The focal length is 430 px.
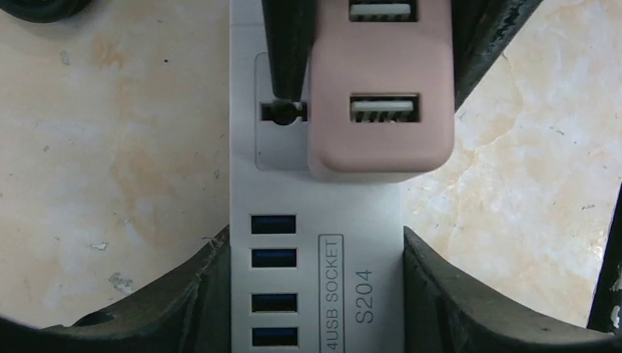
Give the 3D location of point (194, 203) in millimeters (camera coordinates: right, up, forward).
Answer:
(-42, -10, 156)

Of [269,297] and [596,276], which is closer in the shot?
[269,297]

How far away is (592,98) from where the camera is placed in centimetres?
17.9

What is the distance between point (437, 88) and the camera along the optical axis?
7.5cm

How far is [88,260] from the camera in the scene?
0.15 m

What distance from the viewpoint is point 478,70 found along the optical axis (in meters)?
0.08

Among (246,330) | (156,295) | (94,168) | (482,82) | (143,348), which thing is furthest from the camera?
(482,82)

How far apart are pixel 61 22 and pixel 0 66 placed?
0.03 meters

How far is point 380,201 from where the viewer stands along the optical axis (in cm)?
12.1

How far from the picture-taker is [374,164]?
7.6 centimetres

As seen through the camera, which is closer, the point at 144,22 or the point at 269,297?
the point at 269,297

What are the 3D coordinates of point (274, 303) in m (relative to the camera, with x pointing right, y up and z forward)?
(-0.010, -0.035, 0.119)

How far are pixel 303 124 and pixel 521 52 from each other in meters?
0.11

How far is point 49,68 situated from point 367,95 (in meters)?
0.14

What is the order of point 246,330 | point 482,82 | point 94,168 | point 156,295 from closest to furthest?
point 156,295 < point 246,330 < point 94,168 < point 482,82

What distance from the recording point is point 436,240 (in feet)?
0.53

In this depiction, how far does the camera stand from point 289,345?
0.12 meters

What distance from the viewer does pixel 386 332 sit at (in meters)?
0.12

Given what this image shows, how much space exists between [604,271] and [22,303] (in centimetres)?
21.2

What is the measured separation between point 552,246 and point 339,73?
134mm

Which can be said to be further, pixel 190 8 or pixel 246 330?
pixel 190 8

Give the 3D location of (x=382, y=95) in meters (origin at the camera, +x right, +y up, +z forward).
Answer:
(0.013, 0.014, 0.076)
